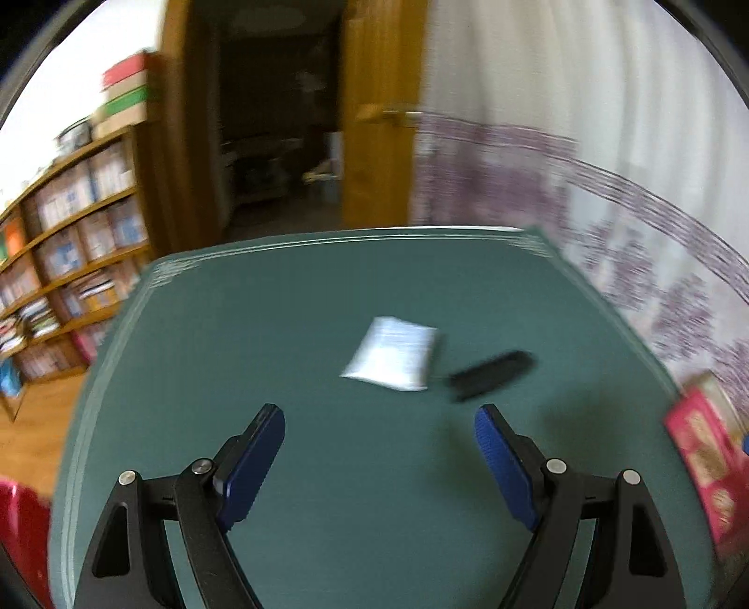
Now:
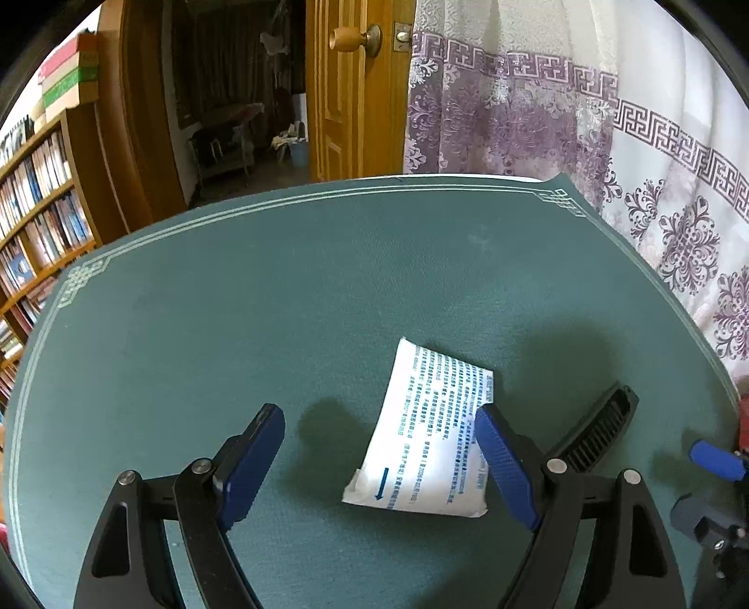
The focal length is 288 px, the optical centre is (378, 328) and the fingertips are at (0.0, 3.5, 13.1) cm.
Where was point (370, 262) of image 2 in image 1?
[382, 295]
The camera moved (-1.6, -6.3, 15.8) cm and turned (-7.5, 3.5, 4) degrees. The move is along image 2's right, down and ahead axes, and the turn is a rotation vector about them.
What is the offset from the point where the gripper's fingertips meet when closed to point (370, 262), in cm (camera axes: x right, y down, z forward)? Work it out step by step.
Same point in image 1: (382, 295)
Lens distortion: too large to triangulate
Depth by eye ≈ 21.0 cm
Right of the camera ≈ -0.6 cm
Down from the camera ≈ -5.0 cm
From the fingertips = (right, down, depth) − fingertips = (-0.6, -5.0, 21.0) − (0.0, 3.5, 13.1) = (-0.6, -8.5, 7.9) cm
Would closing now pinch that exact spot? no
